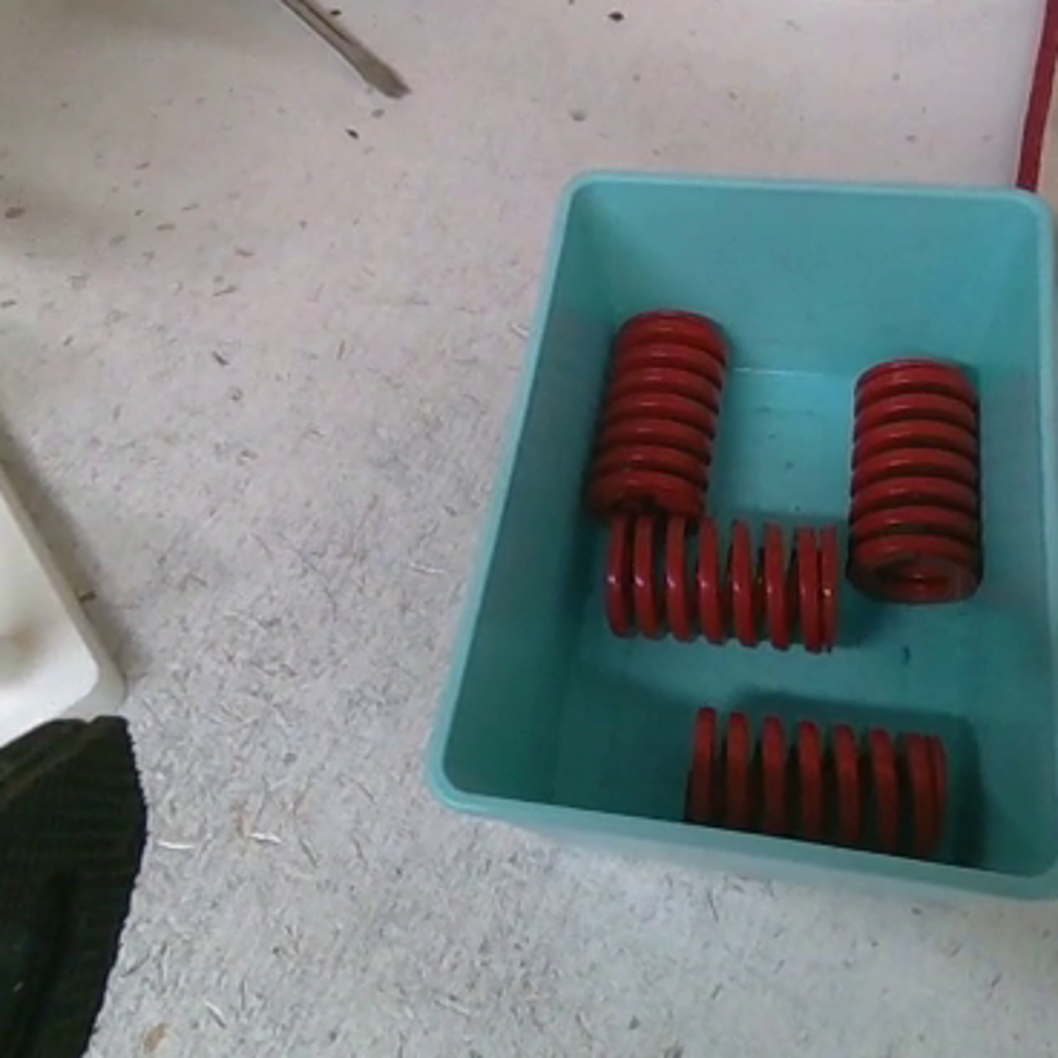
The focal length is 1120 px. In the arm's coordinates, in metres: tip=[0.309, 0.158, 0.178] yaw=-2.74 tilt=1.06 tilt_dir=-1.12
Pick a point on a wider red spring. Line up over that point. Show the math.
Wider red spring: pixel (817, 783)
Going straight down, the gripper lands at: (677, 971)
Offset right in the image ≈ 0.030 m
Offset up in the image ≈ 0.031 m
Image right, in the arm's axes = (cos(yaw), sin(yaw)) = (cos(-2.74), sin(-2.74)) = (-0.920, -0.391)
Image up, in the arm's axes = (-sin(yaw), cos(yaw)) = (0.391, -0.920)
Move = offset right × image right + offset up × image up = 0.030 × (-0.920, -0.391) + 0.031 × (0.391, -0.920) = (-0.015, -0.040) m
Goal = tip + move = (0.309, 0.158) + (-0.015, -0.040) = (0.294, 0.118) m
Length of the move = √((-0.015)² + (-0.040)²) = 0.043 m
Lined up before the move (within 0.02 m)? 0.043 ≥ 0.02, so no
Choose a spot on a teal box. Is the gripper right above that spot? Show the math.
Teal box: pixel (564, 731)
Going straight down, the gripper lands at: (677, 971)
Offset right in the image ≈ -0.023 m
Offset up in the image ≈ 0.050 m
Image right, in the arm's axes = (cos(yaw), sin(yaw)) = (cos(-2.74), sin(-2.74)) = (-0.920, -0.391)
Image up, in the arm's axes = (-sin(yaw), cos(yaw)) = (0.391, -0.920)
Move = offset right × image right + offset up × image up = -0.023 × (-0.920, -0.391) + 0.050 × (0.391, -0.920) = (0.041, -0.037) m
Goal = tip + move = (0.309, 0.158) + (0.041, -0.037) = (0.350, 0.121) m
Length of the move = √(0.041² + (-0.037)²) = 0.055 m
Lined up (within 0.02 m)? 0.055 ≥ 0.02, so no
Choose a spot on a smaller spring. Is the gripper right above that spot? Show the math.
Smaller spring: pixel (691, 587)
Going straight down, the gripper lands at: (677, 971)
Offset right in the image ≈ 0.008 m
Offset up in the image ≈ 0.074 m
Image right, in the arm's axes = (cos(yaw), sin(yaw)) = (cos(-2.74), sin(-2.74)) = (-0.920, -0.391)
Image up, in the arm's axes = (-sin(yaw), cos(yaw)) = (0.391, -0.920)
Move = offset right × image right + offset up × image up = 0.008 × (-0.920, -0.391) + 0.074 × (0.391, -0.920) = (0.022, -0.071) m
Goal = tip + move = (0.309, 0.158) + (0.022, -0.071) = (0.331, 0.087) m
Length of the move = √(0.022² + (-0.071)²) = 0.074 m
Lined up (within 0.02 m)? 0.074 ≥ 0.02, so no
